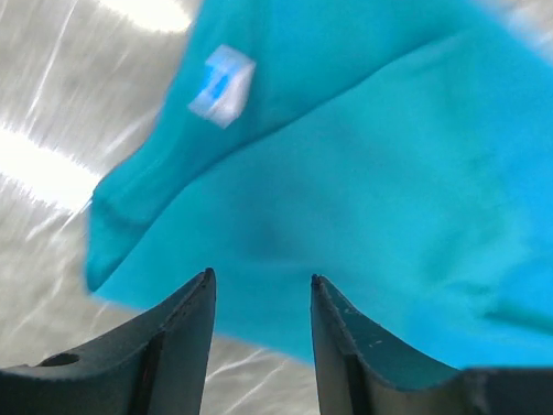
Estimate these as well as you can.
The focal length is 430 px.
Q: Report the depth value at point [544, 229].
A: 11.1 inches
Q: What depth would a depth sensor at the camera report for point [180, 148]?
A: 8.4 inches
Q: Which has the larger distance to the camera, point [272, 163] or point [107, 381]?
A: Point [272, 163]
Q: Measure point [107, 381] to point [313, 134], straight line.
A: 7.3 inches
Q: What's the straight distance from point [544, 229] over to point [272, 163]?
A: 7.5 inches
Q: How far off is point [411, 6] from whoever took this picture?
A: 8.6 inches
